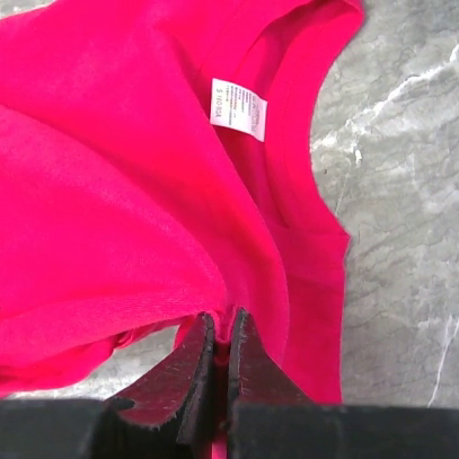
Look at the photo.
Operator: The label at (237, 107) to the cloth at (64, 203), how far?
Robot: 11.1 centimetres.
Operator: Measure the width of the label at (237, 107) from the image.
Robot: 3.3 centimetres.
